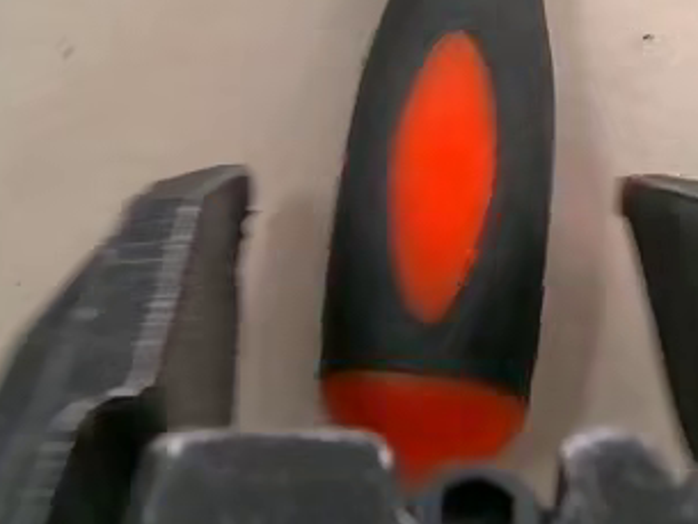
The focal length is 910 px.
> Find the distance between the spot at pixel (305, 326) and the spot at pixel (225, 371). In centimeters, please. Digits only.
1.7
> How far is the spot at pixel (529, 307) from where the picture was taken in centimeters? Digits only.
10.0
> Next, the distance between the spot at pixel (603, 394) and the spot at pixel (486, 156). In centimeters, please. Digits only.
3.3
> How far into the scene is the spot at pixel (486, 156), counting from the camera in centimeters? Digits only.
10.0
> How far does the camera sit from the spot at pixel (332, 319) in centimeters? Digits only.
10.4
